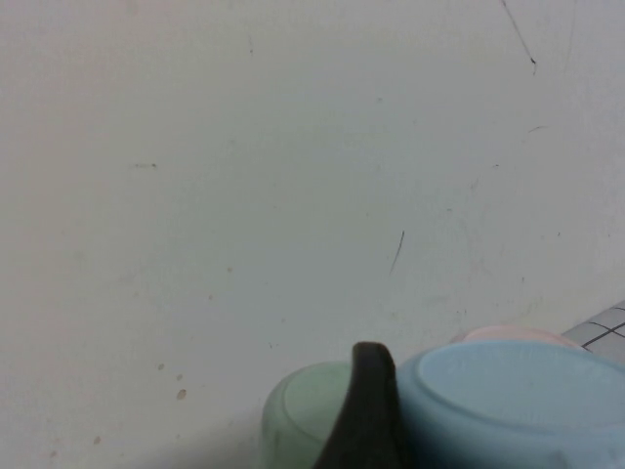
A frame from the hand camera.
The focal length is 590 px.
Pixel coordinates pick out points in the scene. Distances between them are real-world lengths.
Query: I want to know how far the spot at pixel 390,398 is from the spot at pixel 390,423.
Result: 0.7 cm
Query: How far off is the spot at pixel 383,443 from the spot at pixel 376,394?
Result: 1.2 cm
Query: Distance of the spot at pixel 390,423 from the lens?
Result: 9.2 cm
Query: Tell me the distance from the viewpoint to the spot at pixel 390,398.
Result: 9.9 cm
Query: Need depth of the spot at pixel 378,418 from the camera.
Result: 9.2 cm
Query: Depth reading at the spot at pixel 376,394?
Result: 9.9 cm
Query: Report the depth value at the spot at pixel 383,443.
Result: 8.7 cm
